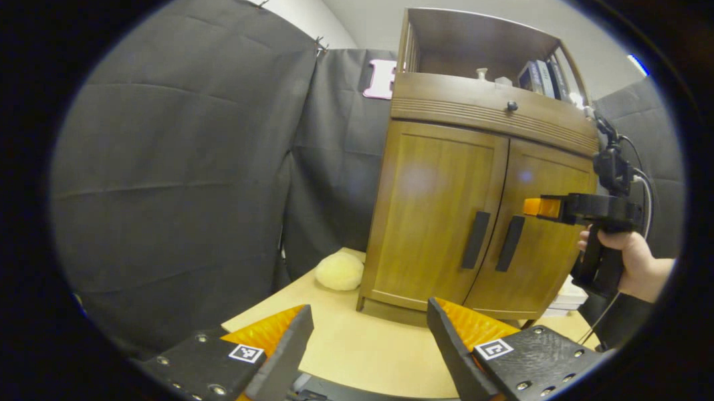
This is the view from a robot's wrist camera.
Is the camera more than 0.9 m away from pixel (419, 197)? No.
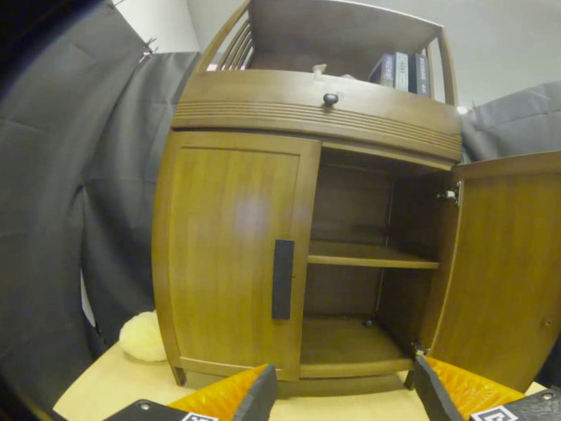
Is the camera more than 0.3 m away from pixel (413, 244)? Yes.
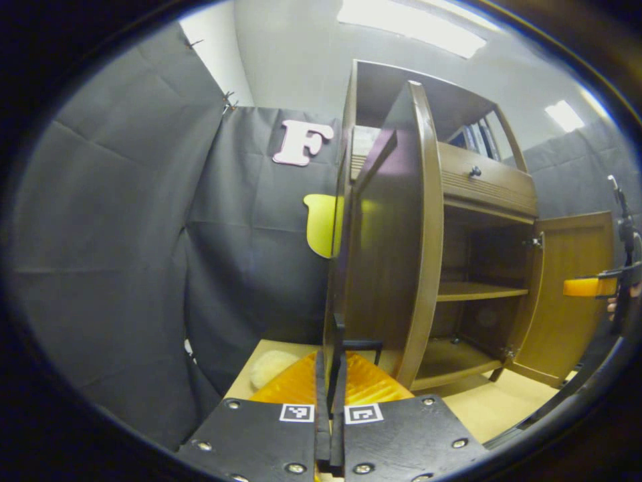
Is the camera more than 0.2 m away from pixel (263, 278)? Yes.
